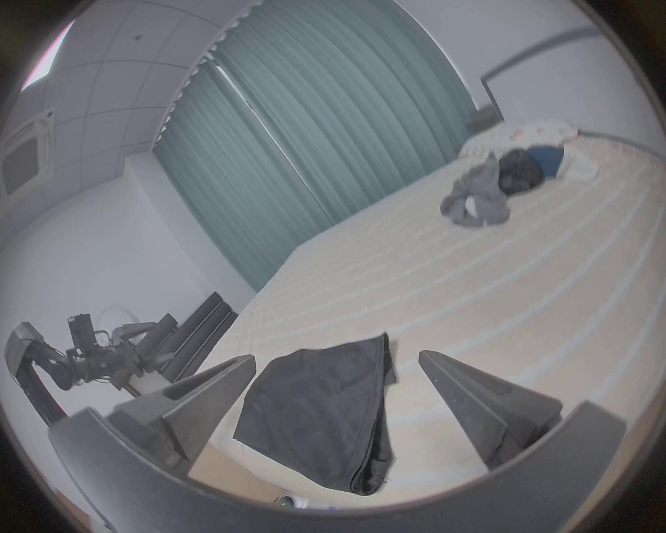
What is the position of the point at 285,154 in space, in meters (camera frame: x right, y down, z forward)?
(-0.445, -1.059, 1.495)

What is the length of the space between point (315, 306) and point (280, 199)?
1526mm

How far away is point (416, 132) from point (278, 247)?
1.818 m

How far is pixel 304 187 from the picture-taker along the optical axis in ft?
5.371

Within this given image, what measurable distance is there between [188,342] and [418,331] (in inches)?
91.50

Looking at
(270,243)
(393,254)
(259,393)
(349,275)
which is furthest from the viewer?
(270,243)

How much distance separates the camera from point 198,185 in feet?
6.067

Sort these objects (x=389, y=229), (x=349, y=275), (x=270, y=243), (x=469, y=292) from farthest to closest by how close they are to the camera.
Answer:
(x=270, y=243)
(x=389, y=229)
(x=349, y=275)
(x=469, y=292)

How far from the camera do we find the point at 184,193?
1958 mm

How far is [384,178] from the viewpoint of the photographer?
1.461 m

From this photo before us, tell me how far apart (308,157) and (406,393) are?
176.4 centimetres

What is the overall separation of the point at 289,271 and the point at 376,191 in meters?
1.075

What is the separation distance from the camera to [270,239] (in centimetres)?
202.7

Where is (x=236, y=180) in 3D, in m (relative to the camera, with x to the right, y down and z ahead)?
(-1.061, -0.951, 1.724)

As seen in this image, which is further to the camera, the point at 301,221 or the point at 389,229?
the point at 301,221

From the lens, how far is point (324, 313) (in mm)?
484

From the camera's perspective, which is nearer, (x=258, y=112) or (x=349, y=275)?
(x=349, y=275)

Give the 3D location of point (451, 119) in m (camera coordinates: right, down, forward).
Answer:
(1.008, -1.248, 1.079)

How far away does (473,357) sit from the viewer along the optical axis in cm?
18.3

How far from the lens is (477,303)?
237 mm

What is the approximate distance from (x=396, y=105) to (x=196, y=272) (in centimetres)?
280.5

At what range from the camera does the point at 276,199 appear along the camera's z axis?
1.750 meters
